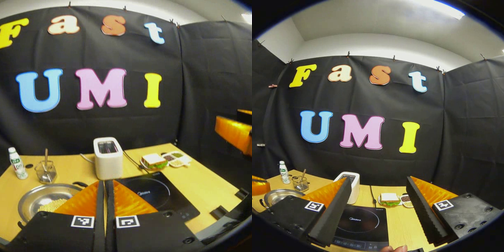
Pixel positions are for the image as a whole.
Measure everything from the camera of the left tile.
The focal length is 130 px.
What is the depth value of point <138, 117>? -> approx. 105.6 cm
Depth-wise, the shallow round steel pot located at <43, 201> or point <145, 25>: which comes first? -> the shallow round steel pot located at <43, 201>
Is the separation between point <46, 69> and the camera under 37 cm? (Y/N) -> N
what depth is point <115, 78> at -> approx. 89.9 cm
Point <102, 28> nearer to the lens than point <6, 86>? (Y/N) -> N
